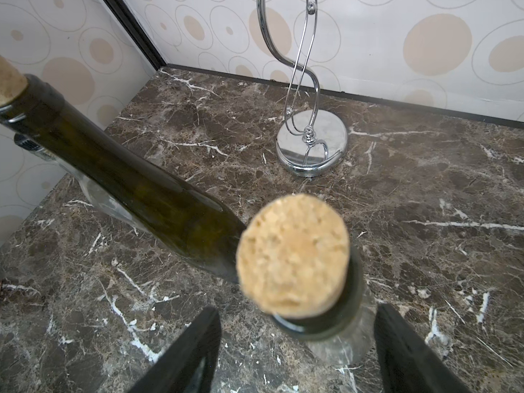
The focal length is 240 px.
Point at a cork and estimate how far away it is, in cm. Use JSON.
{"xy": [292, 251], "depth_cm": 4.7}
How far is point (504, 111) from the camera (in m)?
0.44
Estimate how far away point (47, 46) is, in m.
0.55
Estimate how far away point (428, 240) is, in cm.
36.0
